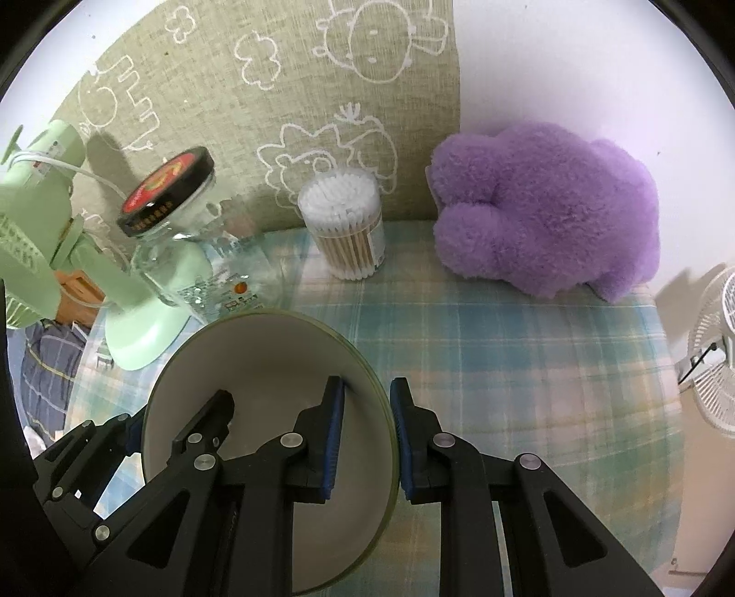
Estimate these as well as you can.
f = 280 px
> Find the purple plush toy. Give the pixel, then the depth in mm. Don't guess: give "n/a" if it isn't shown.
[546, 207], 149 millimeters
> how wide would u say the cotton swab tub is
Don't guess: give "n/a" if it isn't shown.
Around 52 millimeters across.
